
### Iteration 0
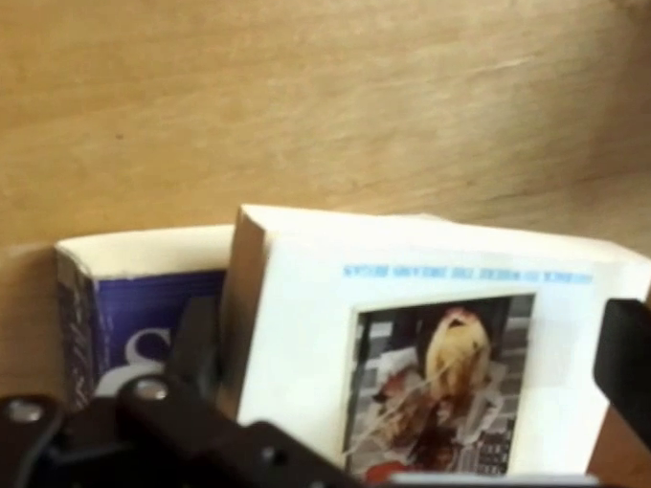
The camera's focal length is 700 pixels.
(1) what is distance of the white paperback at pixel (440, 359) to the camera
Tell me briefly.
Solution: It's about 16.7 cm away.
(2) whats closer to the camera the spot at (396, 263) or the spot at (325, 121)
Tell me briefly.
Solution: The spot at (396, 263) is closest.
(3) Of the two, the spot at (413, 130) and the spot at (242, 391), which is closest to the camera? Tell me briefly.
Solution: The spot at (242, 391).

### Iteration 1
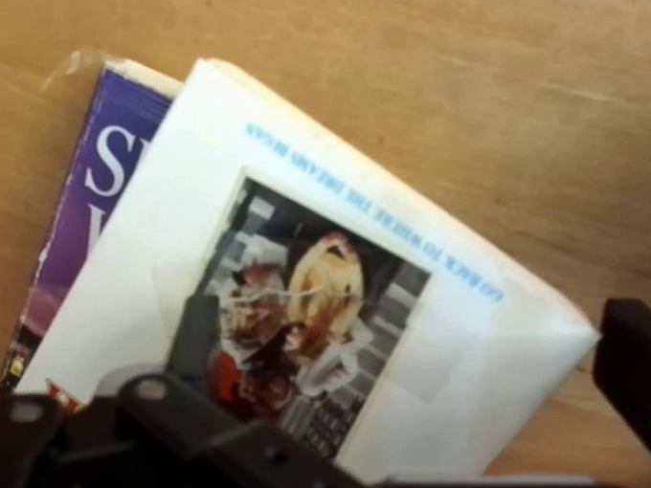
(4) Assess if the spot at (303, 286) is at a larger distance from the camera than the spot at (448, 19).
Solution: no
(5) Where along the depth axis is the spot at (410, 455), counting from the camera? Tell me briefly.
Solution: Maybe 16.0 cm.
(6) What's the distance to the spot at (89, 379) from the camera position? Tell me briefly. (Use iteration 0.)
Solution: It's roughly 16.3 cm from the lens.
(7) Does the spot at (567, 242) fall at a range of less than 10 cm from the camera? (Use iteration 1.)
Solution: no
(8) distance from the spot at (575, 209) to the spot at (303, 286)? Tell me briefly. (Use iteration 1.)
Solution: Somewhere around 8.1 cm.
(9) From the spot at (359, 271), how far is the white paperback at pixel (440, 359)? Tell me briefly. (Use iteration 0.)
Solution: Close to 3.3 cm.
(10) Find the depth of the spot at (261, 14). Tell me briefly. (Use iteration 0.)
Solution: Maybe 17.2 cm.
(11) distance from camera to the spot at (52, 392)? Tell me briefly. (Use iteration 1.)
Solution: Looks like 17.7 cm.
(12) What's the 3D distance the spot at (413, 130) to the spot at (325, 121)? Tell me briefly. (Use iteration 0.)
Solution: Somewhere around 2.6 cm.
